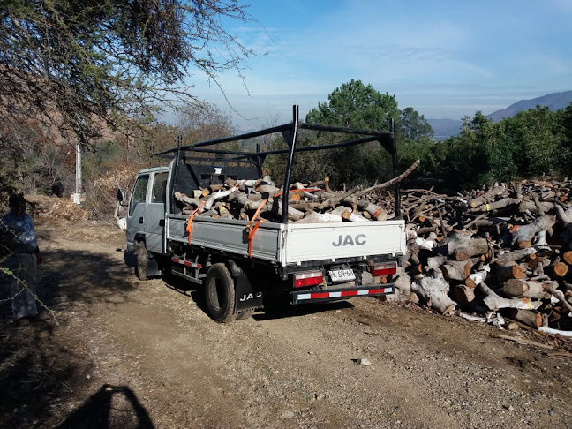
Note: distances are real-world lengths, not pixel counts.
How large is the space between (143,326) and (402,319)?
3.71 m

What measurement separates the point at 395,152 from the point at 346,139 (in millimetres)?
14605

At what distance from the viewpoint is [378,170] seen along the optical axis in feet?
71.3

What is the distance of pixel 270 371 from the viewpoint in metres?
4.79

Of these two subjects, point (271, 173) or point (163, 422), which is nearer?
point (163, 422)

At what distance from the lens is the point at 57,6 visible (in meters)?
3.97

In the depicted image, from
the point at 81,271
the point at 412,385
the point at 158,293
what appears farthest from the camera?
the point at 81,271

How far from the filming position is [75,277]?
924 centimetres

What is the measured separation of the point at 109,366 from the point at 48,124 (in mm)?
2639

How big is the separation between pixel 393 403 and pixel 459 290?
11.1 ft

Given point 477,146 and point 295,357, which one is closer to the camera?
point 295,357

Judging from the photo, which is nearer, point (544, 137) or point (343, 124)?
point (544, 137)

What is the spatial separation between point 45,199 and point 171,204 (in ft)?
53.0

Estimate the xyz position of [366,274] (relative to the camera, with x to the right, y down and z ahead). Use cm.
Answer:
(119, 89, 656)

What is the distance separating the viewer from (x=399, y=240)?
6.25 m

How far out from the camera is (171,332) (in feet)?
19.7

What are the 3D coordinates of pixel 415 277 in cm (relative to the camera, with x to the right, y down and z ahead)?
(220, 107, 759)

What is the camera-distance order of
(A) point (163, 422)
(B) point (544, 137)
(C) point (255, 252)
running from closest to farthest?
(A) point (163, 422) → (C) point (255, 252) → (B) point (544, 137)

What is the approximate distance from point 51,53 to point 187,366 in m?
3.39

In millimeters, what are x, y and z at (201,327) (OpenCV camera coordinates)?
(-1180, 1576, 6254)

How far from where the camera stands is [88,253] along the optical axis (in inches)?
488

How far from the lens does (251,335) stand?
589 centimetres

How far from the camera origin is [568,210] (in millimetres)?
7598
